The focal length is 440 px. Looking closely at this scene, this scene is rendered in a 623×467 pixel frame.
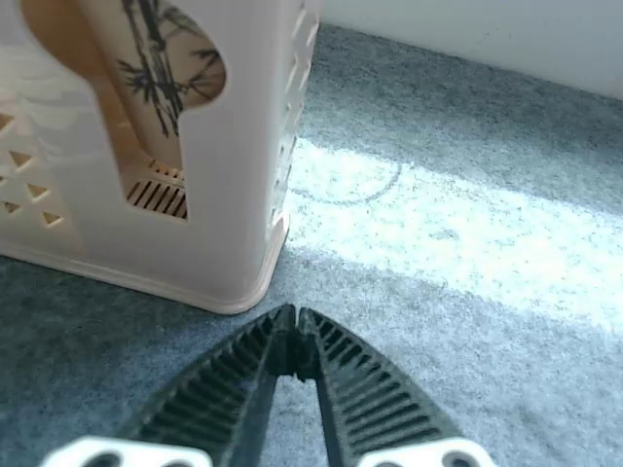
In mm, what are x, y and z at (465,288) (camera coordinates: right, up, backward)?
(72, -27, -222)

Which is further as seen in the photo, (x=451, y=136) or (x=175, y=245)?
(x=451, y=136)

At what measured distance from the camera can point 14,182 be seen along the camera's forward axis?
152 millimetres

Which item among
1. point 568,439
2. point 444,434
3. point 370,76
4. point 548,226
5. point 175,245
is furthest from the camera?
point 370,76

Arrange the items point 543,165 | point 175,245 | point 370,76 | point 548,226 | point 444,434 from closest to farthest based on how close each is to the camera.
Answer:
point 444,434
point 175,245
point 548,226
point 543,165
point 370,76

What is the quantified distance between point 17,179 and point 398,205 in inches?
7.07

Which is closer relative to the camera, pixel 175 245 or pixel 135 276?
pixel 175 245

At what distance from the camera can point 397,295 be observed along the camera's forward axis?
21.2 cm

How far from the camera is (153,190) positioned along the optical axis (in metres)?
0.148

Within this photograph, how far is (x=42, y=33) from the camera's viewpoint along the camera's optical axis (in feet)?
0.341

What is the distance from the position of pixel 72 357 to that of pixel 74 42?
0.383 ft

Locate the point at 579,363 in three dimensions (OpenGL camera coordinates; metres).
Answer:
(0.120, -0.061, -0.207)

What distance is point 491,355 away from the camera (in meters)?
0.201

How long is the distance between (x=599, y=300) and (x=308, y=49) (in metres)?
0.201

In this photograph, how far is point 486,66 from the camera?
375mm

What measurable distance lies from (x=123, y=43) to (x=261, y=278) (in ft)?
0.374

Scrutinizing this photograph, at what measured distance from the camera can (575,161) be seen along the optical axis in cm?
31.1

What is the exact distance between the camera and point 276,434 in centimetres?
16.4

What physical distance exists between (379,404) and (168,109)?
0.300 ft

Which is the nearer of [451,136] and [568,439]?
[568,439]

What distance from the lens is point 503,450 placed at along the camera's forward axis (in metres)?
0.175

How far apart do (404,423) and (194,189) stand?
0.090m

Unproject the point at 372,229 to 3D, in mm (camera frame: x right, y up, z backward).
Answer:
(27, 3, -237)
